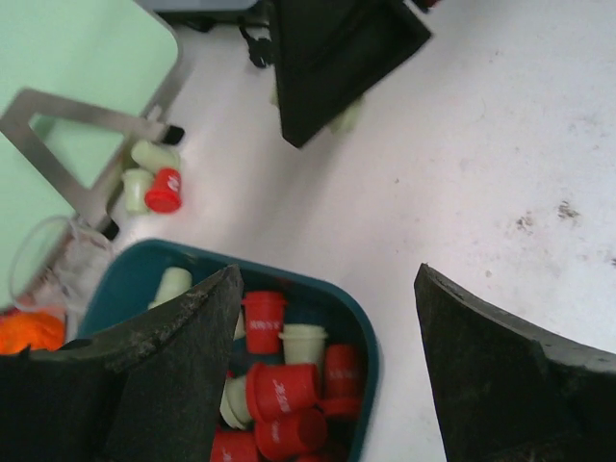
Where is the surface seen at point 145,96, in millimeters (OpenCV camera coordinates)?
(-172, -144, 397)

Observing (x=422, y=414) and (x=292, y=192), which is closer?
(x=422, y=414)

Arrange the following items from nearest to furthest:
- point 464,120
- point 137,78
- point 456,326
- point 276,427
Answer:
point 456,326, point 276,427, point 464,120, point 137,78

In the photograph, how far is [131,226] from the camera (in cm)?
41.4

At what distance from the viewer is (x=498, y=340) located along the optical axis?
0.082m

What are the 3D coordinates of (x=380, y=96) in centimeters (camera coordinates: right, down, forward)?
(6.5, -12.2, 33.9)

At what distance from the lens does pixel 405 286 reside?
0.888 ft

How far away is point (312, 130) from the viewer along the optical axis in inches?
6.97

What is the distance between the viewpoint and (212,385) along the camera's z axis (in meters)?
0.105

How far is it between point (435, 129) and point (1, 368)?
1.032ft

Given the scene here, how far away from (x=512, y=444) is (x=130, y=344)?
0.078 m

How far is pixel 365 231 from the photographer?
0.980 ft

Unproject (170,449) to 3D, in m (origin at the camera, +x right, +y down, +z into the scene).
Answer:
(-0.029, 0.046, 0.080)

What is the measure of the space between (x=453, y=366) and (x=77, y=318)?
378 mm

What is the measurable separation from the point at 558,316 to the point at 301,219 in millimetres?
197

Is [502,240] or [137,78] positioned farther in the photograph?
[137,78]

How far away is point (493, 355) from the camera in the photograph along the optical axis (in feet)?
0.273

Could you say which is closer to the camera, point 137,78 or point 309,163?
point 309,163

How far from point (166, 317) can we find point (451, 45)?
34.0 centimetres

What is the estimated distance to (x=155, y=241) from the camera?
0.298 meters

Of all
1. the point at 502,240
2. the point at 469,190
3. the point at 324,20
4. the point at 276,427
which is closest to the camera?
the point at 324,20

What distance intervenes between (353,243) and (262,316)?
0.090m

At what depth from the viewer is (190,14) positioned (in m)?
0.456
